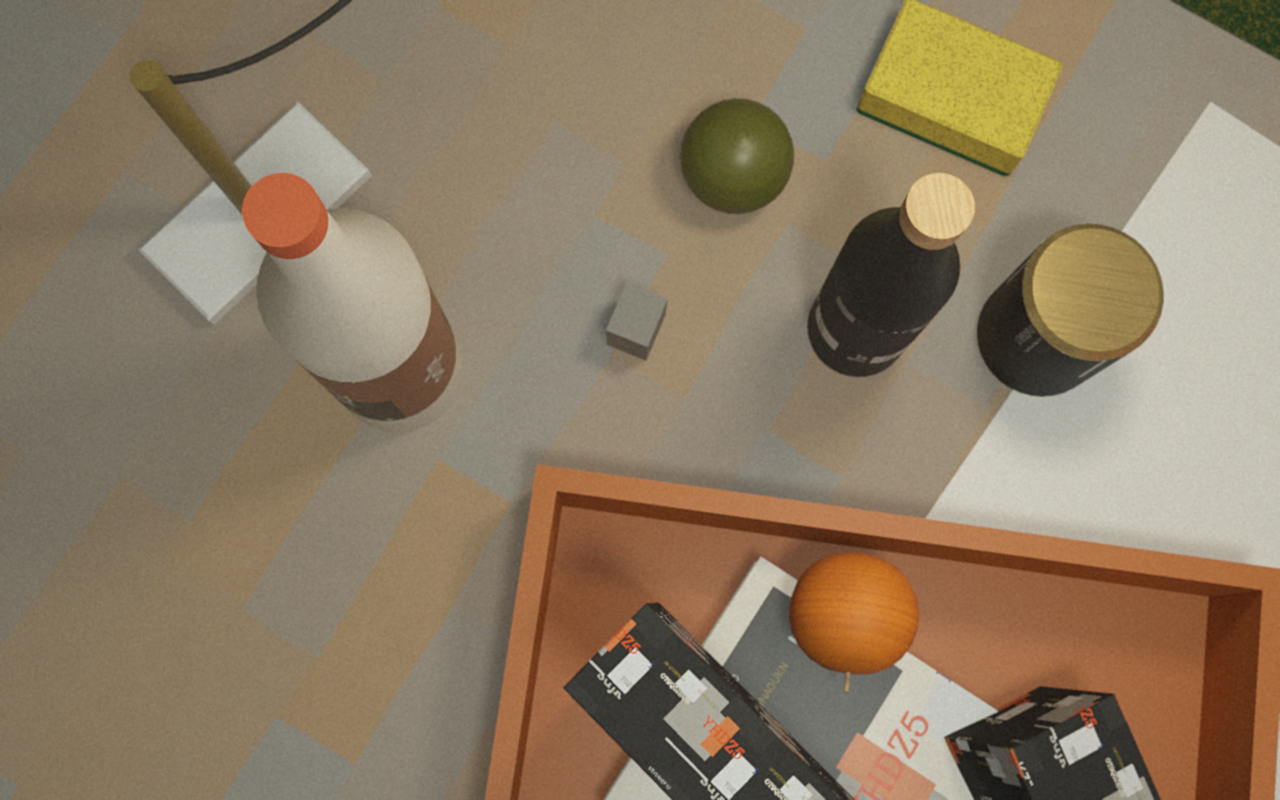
Is distance camera to the point at column 1154, row 603 smaller than 350 millimeters? (yes/no)
Answer: no
In this picture, how far from the camera is the ball located at column 737, row 156 (millimetres)? Digits only.
Answer: 816
Depth to the block located at column 636, row 321, please. Give it in millimetres. Digits only.
Answer: 825
Which of the point at column 366, row 424 and the bottle located at column 891, row 278 is at the greater distance from the camera?
Answer: point at column 366, row 424
what is distance of the can located at column 1070, row 310 to the camera
Give it in millimetres. Digits only.
Answer: 754
Which is nearer to the camera, would you say: the point at column 291, row 225 or the point at column 1070, row 368?
Answer: point at column 291, row 225
How far away from the viewer does the point at column 1029, row 154 sit (millimetres)? Digits only.
Answer: 886
